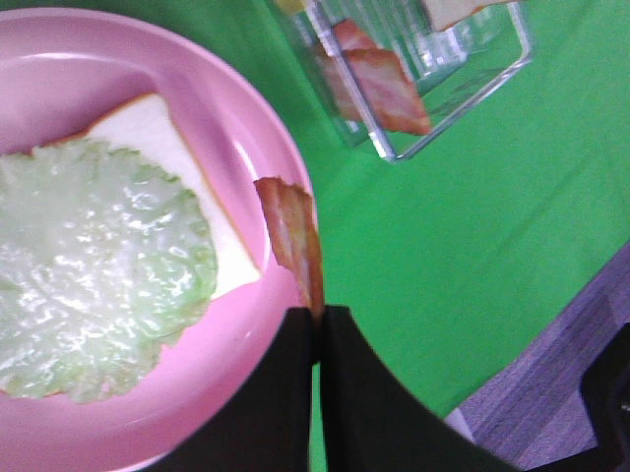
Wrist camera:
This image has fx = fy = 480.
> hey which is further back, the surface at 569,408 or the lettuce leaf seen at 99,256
The surface at 569,408.
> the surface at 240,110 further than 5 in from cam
Yep.
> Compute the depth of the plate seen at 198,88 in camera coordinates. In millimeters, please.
~237 mm.
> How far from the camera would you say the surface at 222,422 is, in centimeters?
~7.1 cm.
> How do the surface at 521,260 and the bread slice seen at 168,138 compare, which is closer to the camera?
The bread slice seen at 168,138.
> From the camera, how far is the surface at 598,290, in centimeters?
~164.6 cm.
